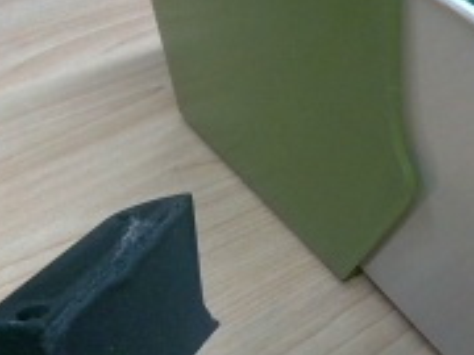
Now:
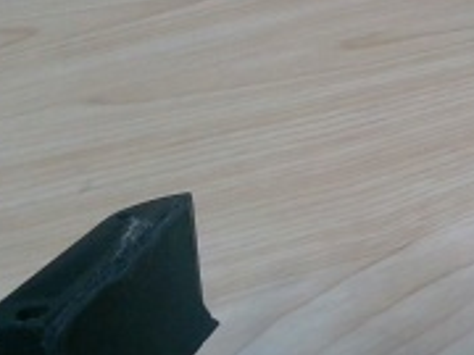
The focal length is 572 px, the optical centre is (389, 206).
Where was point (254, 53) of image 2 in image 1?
out of view
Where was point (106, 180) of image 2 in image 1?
out of view
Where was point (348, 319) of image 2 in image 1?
out of view
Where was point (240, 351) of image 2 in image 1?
out of view
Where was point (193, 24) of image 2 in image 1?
out of view
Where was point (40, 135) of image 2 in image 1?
out of view
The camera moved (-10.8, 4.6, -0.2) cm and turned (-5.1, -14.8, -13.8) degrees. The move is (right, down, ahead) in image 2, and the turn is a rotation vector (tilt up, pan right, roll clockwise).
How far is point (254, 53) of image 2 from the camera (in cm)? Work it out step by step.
Same point in image 1: out of view, so can't triangulate
Depth by eye ≈ 21.1 cm
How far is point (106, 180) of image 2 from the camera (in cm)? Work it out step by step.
Same point in image 1: out of view, so can't triangulate
Depth by eye ≈ 17.2 cm
